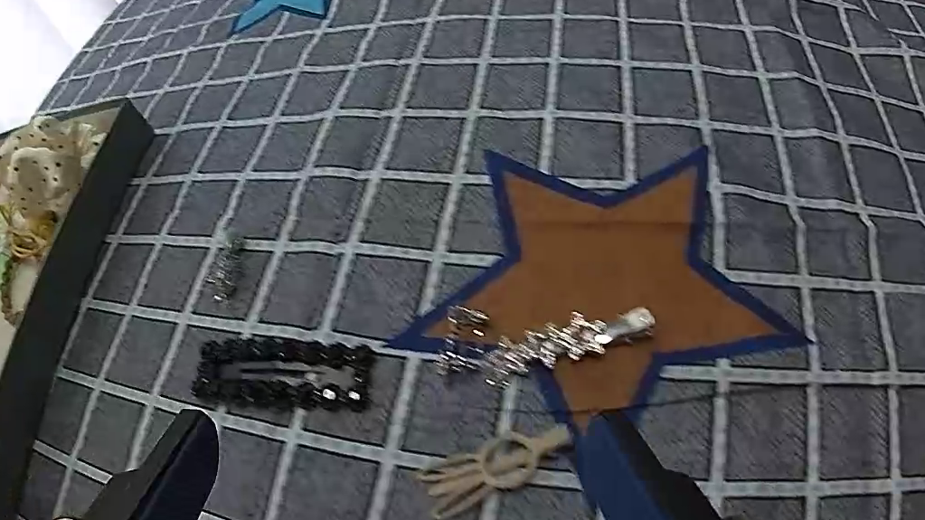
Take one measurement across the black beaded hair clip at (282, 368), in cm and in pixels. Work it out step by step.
True size ≈ 2.8 cm
Edges: (280, 404), (285, 339)
Apparent size = √((285 − 280)² + (404 − 339)²) = 65 px
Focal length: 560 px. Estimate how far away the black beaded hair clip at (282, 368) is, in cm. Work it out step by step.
Distance = focal length × true size / apparent size = 560 × 2.8 / 65 = 24.1 cm
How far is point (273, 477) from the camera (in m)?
0.202
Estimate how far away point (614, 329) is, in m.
0.192
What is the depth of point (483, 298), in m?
0.219
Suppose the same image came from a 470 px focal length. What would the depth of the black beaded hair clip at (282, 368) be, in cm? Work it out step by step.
Distance = focal length × true size / apparent size = 470 × 2.8 / 65 = 20.2 cm
